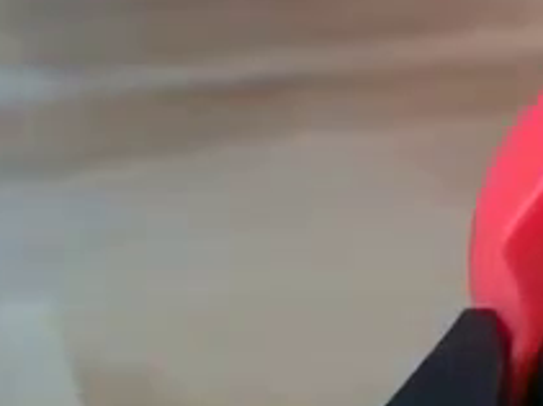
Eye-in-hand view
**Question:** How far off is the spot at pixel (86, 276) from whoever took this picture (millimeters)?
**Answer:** Looks like 194mm.

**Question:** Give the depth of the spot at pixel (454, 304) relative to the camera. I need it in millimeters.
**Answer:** Depth: 200mm.

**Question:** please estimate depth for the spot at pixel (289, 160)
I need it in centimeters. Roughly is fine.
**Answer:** Around 19cm.

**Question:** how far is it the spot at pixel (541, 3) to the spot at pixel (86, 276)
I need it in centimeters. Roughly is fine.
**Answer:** I get 12cm.

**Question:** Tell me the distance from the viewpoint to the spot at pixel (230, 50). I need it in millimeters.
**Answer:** It's roughly 176mm from the lens.

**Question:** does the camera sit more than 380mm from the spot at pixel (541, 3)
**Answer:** No.

